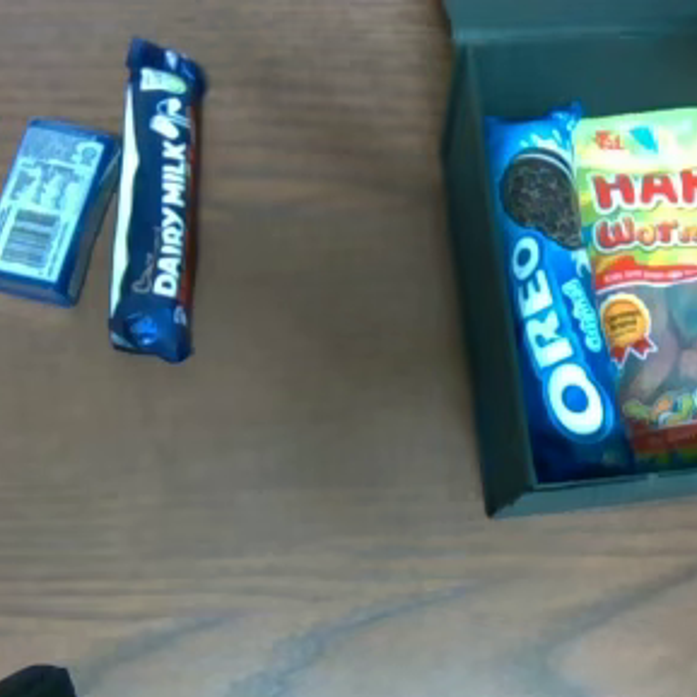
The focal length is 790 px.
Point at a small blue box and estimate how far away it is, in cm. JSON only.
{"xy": [32, 261], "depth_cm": 33.2}
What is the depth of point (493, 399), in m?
0.316
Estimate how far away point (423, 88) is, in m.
0.389
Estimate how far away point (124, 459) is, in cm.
34.1
